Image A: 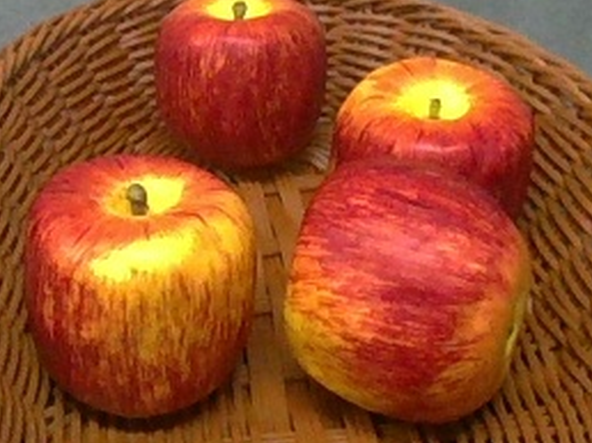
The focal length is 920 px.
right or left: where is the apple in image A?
left

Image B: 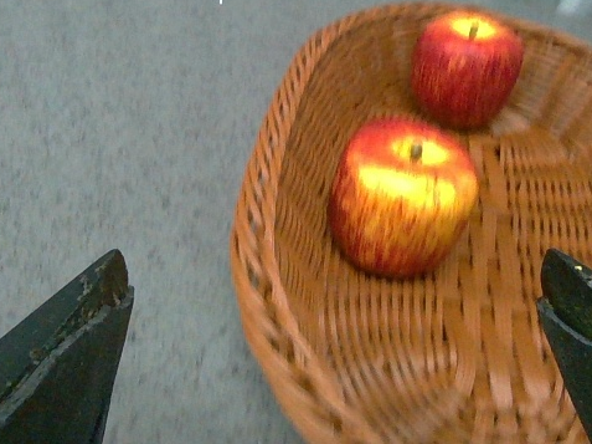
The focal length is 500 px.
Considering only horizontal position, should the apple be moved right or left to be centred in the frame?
left

